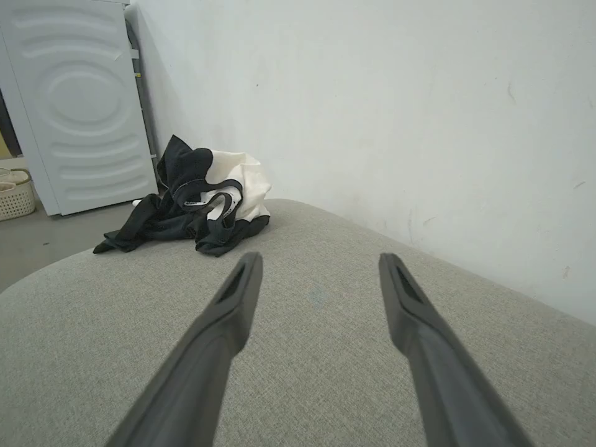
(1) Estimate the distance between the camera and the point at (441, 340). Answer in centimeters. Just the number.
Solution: 6.8
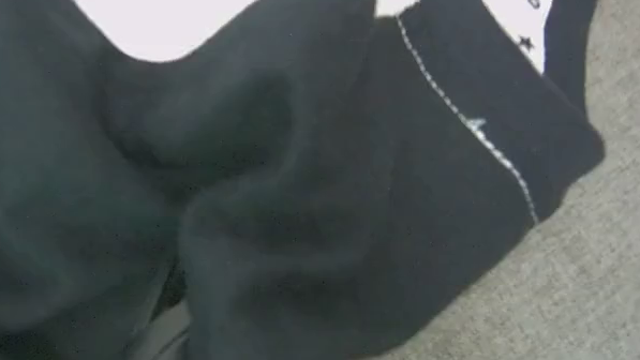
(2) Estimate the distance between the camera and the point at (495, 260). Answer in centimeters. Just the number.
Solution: 12.0
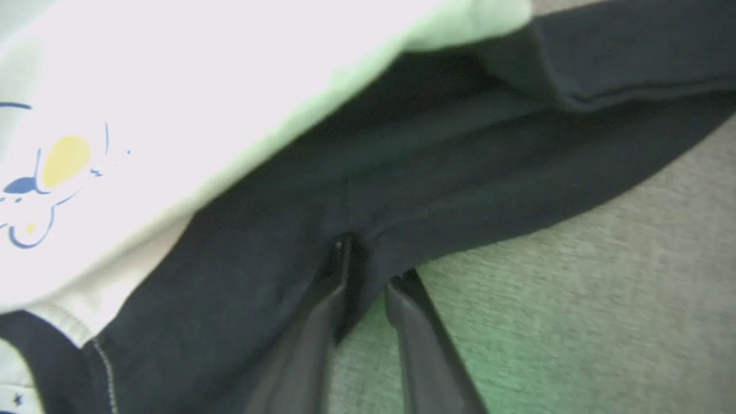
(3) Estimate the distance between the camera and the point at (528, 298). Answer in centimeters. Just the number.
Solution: 9.0
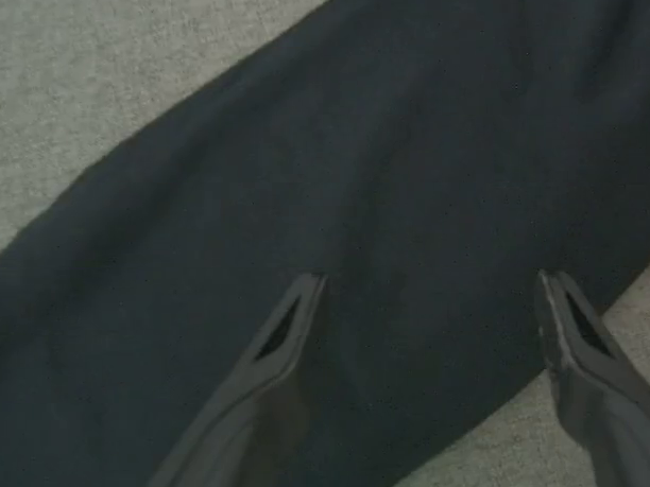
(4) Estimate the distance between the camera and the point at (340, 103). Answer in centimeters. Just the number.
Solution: 15.4
